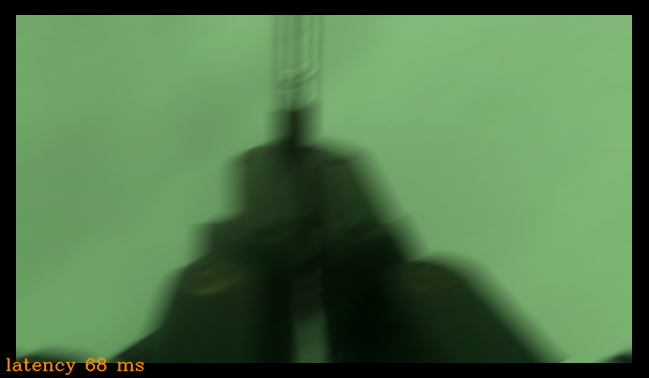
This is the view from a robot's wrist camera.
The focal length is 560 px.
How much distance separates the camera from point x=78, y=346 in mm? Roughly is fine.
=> 132 mm
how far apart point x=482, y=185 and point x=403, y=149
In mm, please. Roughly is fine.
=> 27 mm
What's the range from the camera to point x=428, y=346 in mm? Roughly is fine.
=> 65 mm
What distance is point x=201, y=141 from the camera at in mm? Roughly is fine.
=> 147 mm
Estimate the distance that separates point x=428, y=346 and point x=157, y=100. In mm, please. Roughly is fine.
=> 106 mm
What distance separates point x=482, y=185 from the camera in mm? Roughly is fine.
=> 174 mm
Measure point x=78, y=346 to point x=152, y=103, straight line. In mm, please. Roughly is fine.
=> 65 mm
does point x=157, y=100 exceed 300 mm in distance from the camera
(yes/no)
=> no
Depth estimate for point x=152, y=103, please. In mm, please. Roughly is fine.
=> 144 mm
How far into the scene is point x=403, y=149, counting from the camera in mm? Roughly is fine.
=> 167 mm
